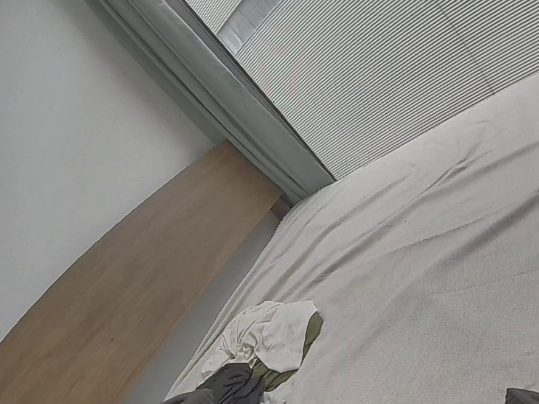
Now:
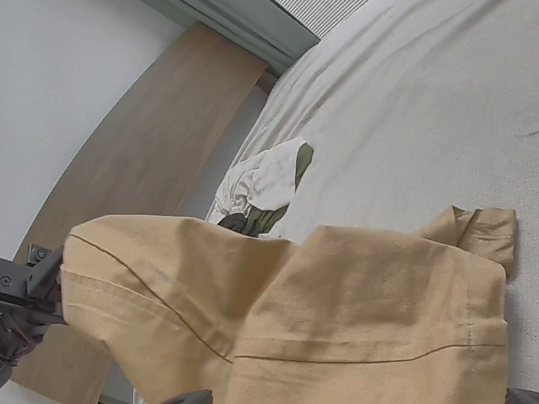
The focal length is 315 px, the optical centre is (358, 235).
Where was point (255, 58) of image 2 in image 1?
[272, 185]
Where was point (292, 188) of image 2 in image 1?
[300, 355]
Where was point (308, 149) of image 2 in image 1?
[318, 319]
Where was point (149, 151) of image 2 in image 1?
[160, 260]
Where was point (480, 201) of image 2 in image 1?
out of view
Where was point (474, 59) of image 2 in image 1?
[475, 290]
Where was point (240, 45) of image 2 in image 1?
[261, 170]
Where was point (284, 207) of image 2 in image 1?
[290, 372]
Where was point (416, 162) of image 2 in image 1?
[417, 382]
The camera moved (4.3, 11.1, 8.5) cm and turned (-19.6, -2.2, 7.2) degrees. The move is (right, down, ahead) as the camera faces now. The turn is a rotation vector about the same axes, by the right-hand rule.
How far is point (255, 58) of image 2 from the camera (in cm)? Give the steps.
Same point in image 1: (272, 185)
Lens distortion: too large to triangulate
Estimated depth ≈ 129.0 cm
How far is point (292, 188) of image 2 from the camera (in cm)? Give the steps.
Same point in image 1: (300, 355)
Lens distortion: too large to triangulate
Estimated depth ≈ 52.9 cm
